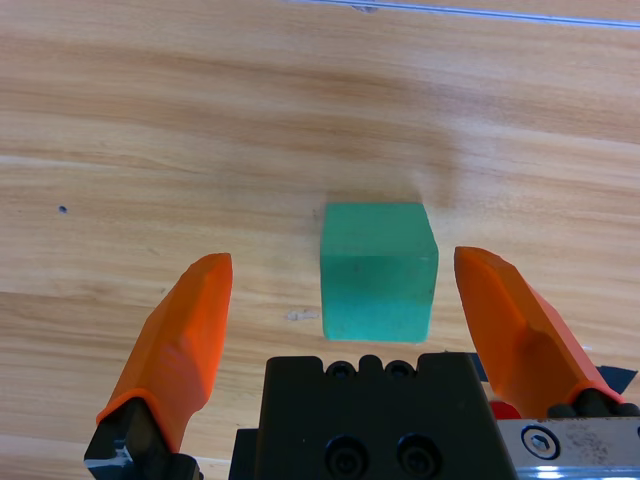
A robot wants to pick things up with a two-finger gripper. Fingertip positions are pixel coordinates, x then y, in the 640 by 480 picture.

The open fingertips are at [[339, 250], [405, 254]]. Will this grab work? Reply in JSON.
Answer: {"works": false, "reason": "too_narrow"}

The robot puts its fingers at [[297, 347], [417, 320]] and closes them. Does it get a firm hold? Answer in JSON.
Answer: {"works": false, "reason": "slips"}

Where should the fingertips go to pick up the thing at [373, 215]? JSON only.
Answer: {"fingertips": [[299, 253], [446, 257]]}

